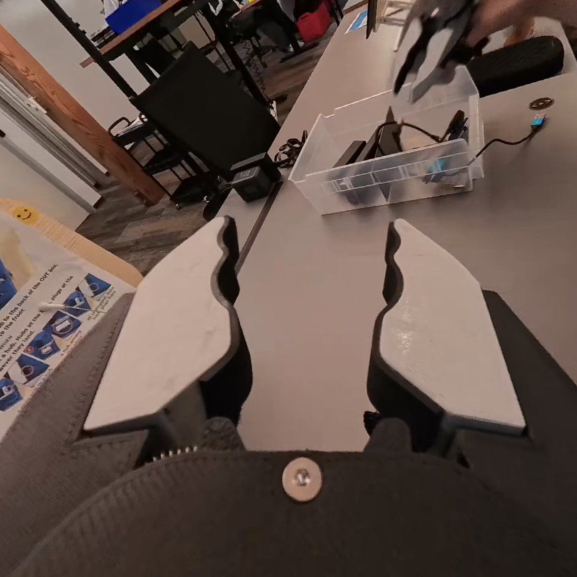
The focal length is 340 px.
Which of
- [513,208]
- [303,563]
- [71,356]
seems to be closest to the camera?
[303,563]

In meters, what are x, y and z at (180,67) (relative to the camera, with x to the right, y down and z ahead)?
(-0.343, -0.721, 1.028)

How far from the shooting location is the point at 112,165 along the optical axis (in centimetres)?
284.8

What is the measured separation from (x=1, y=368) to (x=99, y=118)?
17.448 feet

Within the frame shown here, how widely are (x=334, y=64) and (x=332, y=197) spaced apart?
35.20 inches

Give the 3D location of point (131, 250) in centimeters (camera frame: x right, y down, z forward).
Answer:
(-125.2, -34.6, 282.3)

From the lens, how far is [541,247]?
1.236 ft

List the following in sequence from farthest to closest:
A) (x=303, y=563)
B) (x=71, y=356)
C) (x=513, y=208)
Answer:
1. (x=513, y=208)
2. (x=71, y=356)
3. (x=303, y=563)

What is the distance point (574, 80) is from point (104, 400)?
0.755 metres

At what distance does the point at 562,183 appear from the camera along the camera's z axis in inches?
15.88

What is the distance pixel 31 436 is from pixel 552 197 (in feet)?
1.745

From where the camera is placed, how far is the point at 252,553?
0.049 m

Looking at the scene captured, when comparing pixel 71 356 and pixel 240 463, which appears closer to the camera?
pixel 240 463

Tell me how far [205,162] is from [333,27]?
421.6 centimetres

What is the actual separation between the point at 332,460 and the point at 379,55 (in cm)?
128.2

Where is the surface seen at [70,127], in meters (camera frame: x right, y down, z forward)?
(-1.670, -1.273, 2.603)

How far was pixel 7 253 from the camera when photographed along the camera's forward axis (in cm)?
43.1

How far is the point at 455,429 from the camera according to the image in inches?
2.47

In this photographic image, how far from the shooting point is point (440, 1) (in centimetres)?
35.6

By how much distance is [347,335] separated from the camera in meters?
0.453

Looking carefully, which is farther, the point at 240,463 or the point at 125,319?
the point at 125,319

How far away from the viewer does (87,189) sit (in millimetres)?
3918

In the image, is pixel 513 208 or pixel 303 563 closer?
pixel 303 563
